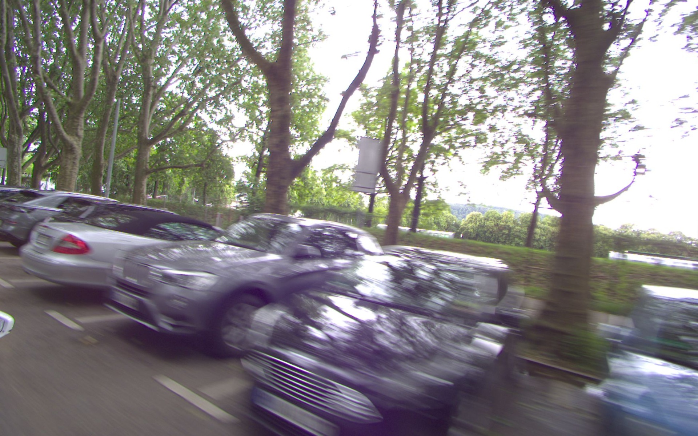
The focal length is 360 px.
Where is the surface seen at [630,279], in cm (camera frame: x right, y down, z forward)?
(1130, 201, 1447)

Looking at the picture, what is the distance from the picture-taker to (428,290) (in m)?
4.83

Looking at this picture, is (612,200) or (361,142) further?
(612,200)

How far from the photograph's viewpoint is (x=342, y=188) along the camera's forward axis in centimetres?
2907

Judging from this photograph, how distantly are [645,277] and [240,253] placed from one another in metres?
16.9

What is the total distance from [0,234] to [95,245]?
508 cm

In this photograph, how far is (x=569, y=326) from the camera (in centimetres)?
571

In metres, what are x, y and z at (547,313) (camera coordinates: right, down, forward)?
(3.31, 1.38, 6.02)

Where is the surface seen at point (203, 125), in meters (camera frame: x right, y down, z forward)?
(-12.79, -8.59, 31.15)

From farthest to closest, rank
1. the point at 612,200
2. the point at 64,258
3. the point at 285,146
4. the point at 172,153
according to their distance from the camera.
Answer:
the point at 172,153 → the point at 612,200 → the point at 285,146 → the point at 64,258

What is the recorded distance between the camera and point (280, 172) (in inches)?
368

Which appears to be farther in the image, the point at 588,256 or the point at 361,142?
the point at 361,142

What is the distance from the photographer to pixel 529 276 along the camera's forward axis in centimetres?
1386

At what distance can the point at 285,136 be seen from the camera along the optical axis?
938 centimetres

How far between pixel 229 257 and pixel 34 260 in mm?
2975

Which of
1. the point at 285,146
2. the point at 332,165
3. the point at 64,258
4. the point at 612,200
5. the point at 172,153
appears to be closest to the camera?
the point at 64,258

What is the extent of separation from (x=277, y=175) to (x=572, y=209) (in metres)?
6.60

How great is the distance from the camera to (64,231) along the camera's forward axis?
4.84 metres

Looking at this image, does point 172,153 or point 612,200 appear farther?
point 172,153

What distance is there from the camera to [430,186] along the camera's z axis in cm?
2899

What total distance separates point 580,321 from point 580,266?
83 centimetres

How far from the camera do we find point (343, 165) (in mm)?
30707

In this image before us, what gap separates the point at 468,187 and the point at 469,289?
22463mm
